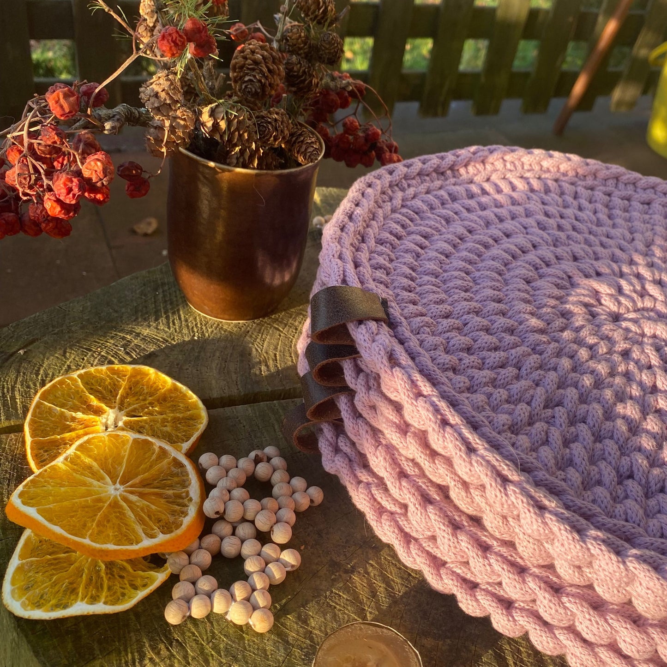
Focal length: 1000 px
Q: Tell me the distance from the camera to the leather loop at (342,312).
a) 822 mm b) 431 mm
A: b)
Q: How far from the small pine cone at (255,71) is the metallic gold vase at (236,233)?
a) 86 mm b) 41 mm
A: a)
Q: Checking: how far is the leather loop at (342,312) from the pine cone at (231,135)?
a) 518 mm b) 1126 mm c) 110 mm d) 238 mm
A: c)
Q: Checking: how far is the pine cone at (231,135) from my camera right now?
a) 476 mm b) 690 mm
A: a)
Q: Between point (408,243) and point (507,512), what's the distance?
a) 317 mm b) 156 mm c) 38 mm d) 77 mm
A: b)
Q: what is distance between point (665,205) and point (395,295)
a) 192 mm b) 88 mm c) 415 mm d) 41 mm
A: a)
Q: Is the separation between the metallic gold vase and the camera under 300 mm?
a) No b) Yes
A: a)
